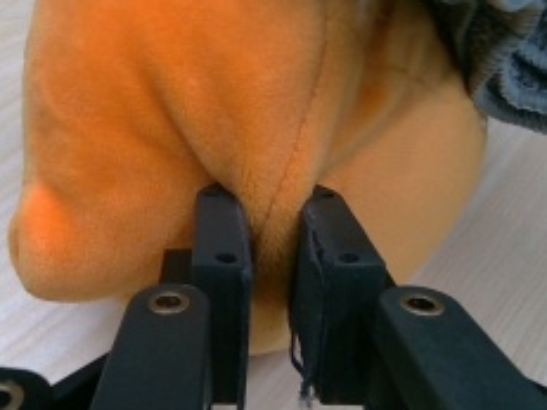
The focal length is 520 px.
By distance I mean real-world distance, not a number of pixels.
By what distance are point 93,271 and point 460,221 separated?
6.31 inches

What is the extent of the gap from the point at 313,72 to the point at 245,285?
55 mm

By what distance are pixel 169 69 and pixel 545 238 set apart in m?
0.178

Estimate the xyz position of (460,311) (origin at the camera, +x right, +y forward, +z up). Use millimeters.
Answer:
(25, 74, -15)

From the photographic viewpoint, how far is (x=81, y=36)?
98 mm

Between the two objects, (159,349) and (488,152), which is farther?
(488,152)

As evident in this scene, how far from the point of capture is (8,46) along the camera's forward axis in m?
0.246

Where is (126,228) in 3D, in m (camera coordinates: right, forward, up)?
(-0.032, 0.109, -0.005)

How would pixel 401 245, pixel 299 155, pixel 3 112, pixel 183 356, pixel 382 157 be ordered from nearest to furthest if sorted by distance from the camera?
1. pixel 183 356
2. pixel 299 155
3. pixel 382 157
4. pixel 401 245
5. pixel 3 112

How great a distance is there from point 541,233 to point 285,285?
15.8 cm

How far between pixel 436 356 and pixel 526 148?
220 mm

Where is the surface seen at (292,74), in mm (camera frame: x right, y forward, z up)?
(4, 112, 28)

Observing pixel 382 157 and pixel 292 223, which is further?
pixel 382 157

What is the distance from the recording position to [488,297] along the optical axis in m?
0.199

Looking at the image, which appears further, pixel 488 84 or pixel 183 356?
pixel 488 84

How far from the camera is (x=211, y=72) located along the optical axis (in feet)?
0.368

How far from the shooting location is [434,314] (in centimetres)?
7.3

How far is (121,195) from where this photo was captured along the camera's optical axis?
10.6cm

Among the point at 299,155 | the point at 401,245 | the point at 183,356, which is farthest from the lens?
the point at 401,245

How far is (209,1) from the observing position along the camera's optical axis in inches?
4.30

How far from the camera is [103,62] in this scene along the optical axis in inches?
4.18

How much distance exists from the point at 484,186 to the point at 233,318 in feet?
0.608

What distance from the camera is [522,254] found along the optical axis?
0.704ft
